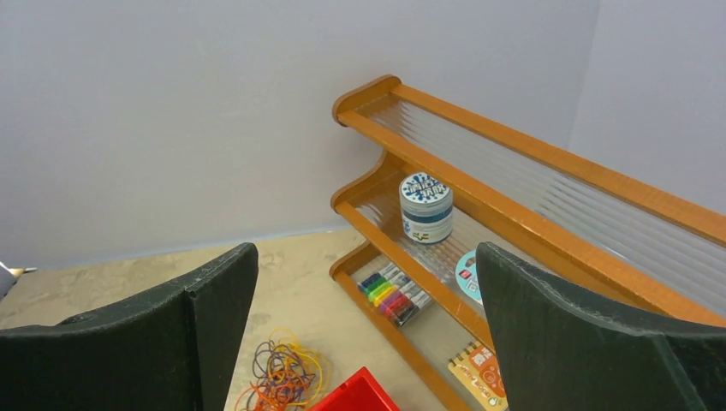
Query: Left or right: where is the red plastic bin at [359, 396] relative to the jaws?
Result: I'm going with left.
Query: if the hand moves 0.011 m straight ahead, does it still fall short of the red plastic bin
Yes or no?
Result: yes
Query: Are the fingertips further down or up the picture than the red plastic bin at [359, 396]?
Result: In the picture, the fingertips appear further up.
